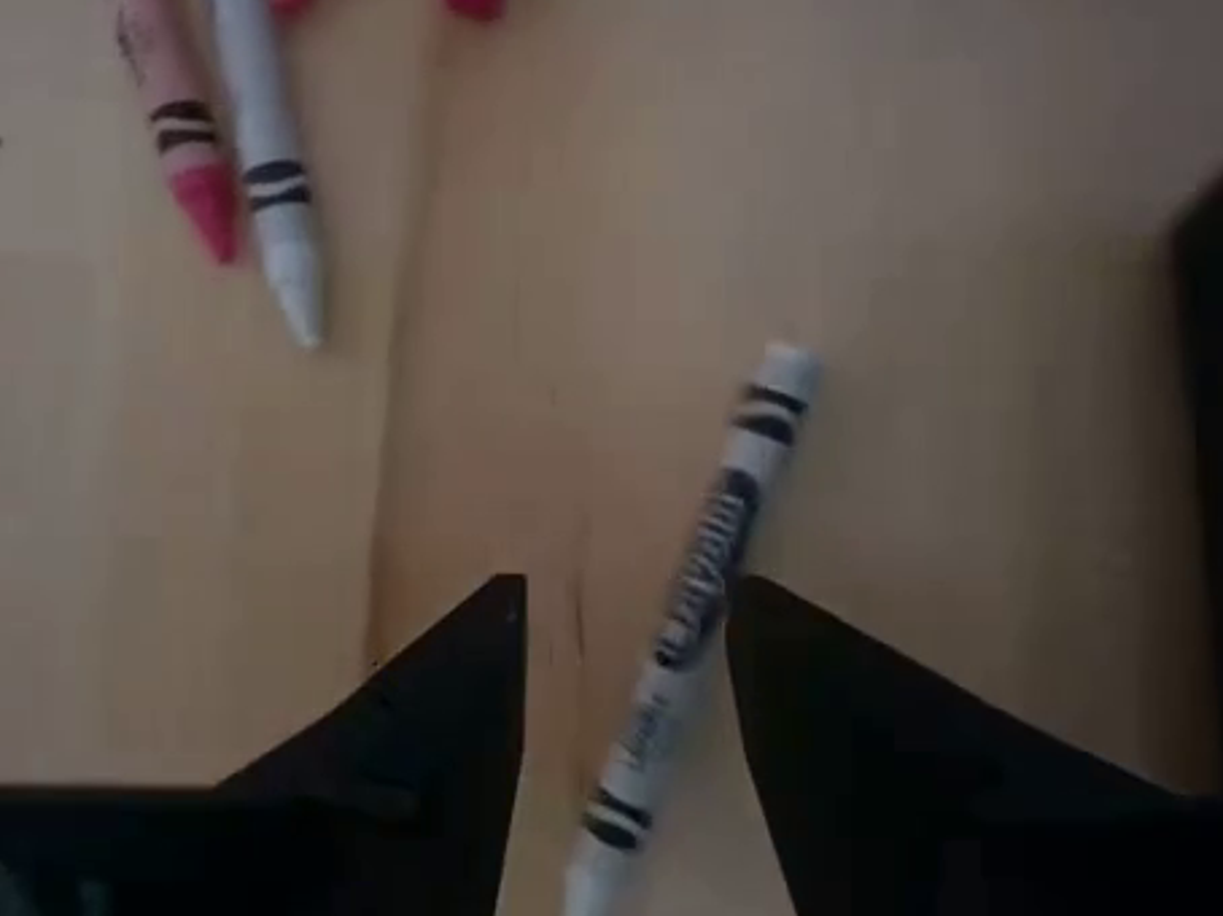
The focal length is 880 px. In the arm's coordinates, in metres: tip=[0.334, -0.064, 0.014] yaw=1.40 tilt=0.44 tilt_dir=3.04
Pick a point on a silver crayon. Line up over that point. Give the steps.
Silver crayon: pixel (699, 604)
Where the gripper would land: (629, 610)
Error right in the picture ≈ 0.010 m
Error up in the picture ≈ 0.001 m
Picture right, in the arm's axes = (cos(yaw), sin(yaw)) = (cos(1.40), sin(1.40)) = (0.170, 0.985)
Picture up, in the arm's axes = (-sin(yaw), cos(yaw)) = (-0.985, 0.170)
Move = error right × picture right + error up × picture up = 0.010 × (0.170, 0.985) + 0.001 × (-0.985, 0.170) = (0.001, 0.010) m
Target = tip + move = (0.334, -0.064) + (0.001, 0.010) = (0.335, -0.054) m
Length of the move = √(0.001² + 0.010²) = 0.010 m
Lined up before the move (within 0.02 m)? 0.010 < 0.02, so yes
